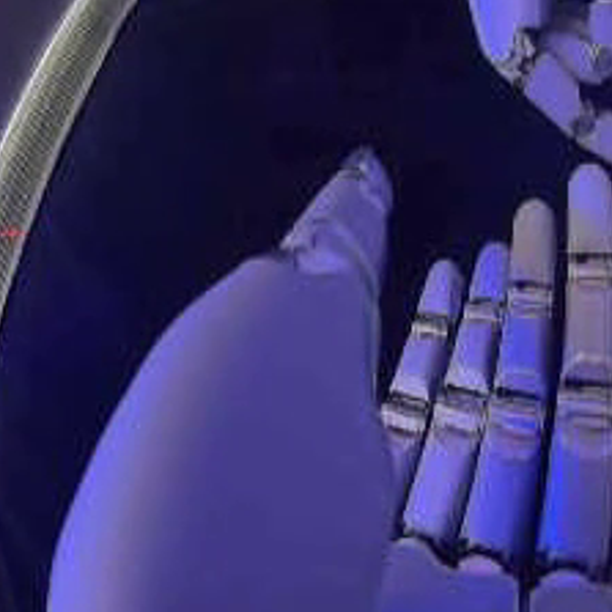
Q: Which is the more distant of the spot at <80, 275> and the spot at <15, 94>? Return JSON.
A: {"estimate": "spot at <15, 94>"}
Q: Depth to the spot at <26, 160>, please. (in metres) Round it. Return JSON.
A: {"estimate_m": 1.19}
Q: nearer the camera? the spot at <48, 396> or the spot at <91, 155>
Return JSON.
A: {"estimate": "spot at <48, 396>"}
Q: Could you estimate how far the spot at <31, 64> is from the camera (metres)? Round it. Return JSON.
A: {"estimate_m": 1.19}
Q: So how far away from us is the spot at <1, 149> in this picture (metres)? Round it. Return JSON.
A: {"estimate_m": 1.12}
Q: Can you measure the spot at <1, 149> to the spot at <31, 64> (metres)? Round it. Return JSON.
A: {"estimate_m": 0.33}
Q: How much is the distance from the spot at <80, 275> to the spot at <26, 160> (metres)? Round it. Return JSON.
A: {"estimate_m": 0.62}
